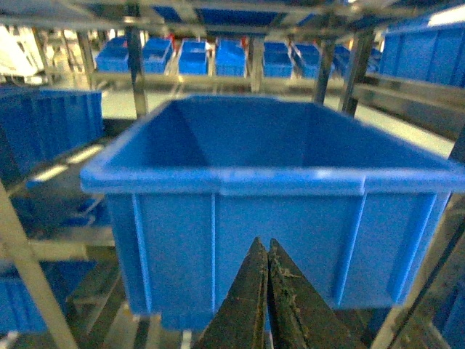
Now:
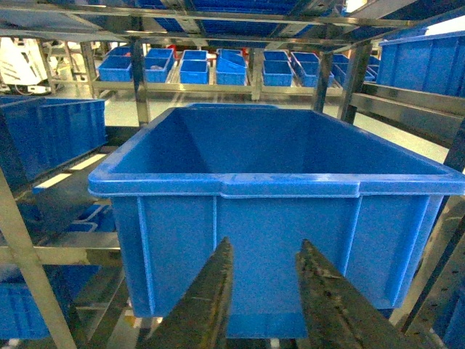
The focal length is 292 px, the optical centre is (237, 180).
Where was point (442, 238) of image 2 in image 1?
[445, 233]
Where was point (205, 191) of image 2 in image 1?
[203, 188]
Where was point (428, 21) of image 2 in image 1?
[433, 10]
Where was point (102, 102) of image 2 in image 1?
[98, 93]
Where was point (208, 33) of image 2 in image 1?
[207, 22]
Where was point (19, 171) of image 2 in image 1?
[12, 164]
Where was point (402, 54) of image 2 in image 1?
[405, 44]
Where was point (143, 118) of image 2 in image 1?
[141, 110]
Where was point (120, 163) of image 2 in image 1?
[115, 158]
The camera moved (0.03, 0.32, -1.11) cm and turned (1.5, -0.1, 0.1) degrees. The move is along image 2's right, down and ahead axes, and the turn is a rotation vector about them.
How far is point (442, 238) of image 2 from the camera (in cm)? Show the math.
Same point in image 1: (445, 233)
Lens distortion: small
With the camera's turn undone = (445, 233) rotated by (-1.5, 0.1, -0.1) degrees = (447, 241)
Disparity in x = 447 - 442 = 5 px, too small to triangulate
Depth by eye: about 52.2 cm
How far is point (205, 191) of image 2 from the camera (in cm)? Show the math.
Same point in image 1: (203, 188)
Lens distortion: small
With the camera's turn undone = (203, 188) rotated by (-1.5, 0.1, -0.1) degrees = (204, 196)
Disparity in y = 196 - 191 = 5 px, too small to triangulate
Depth by eye: about 24.6 cm
